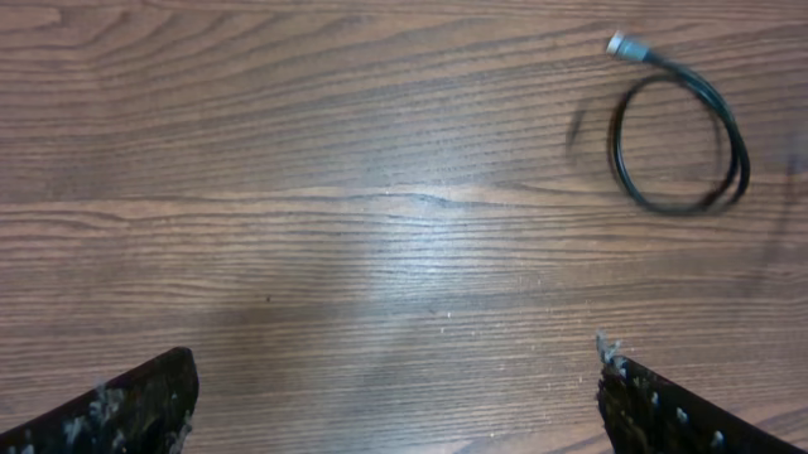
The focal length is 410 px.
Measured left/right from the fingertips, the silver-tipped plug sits 16.1 cm to the right.
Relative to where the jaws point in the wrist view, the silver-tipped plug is 5.9 cm up.
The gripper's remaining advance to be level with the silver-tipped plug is 25.6 cm.
